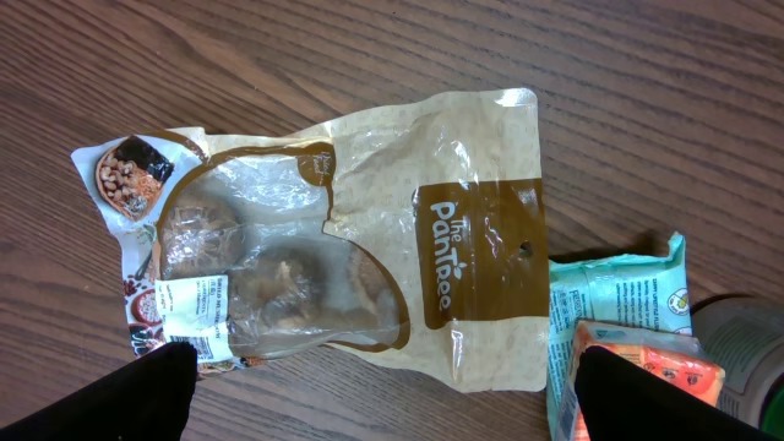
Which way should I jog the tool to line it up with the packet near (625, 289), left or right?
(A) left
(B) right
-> B
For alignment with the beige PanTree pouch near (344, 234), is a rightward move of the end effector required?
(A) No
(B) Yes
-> A
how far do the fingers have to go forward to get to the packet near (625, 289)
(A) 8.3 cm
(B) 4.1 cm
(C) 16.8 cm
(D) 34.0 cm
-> A
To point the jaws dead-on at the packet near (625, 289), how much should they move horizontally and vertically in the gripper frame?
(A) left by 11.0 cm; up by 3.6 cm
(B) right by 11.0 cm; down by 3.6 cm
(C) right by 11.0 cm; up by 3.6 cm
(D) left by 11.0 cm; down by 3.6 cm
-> B
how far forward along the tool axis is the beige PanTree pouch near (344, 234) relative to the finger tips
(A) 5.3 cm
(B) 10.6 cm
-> B
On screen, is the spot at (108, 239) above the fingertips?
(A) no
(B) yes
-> B
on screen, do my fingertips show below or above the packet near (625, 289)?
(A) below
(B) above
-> A
